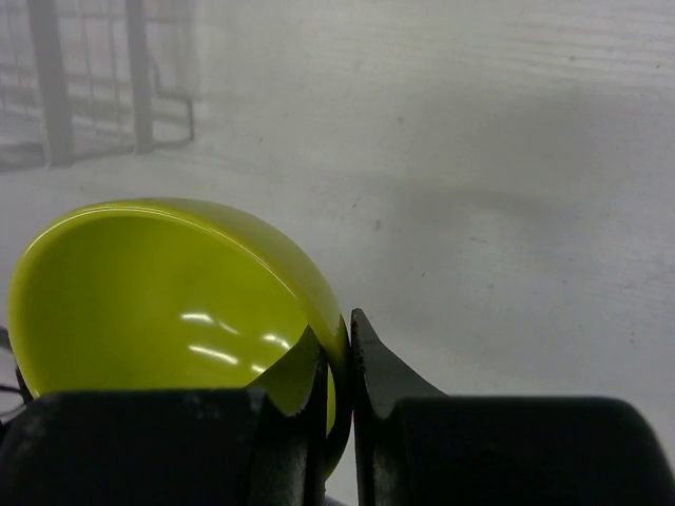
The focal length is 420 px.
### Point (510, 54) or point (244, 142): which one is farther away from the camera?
Point (244, 142).

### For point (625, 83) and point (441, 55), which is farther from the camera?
Point (441, 55).

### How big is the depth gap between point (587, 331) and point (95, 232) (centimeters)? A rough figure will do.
10 centimeters.

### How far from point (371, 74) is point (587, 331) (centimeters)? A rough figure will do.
19 centimeters.

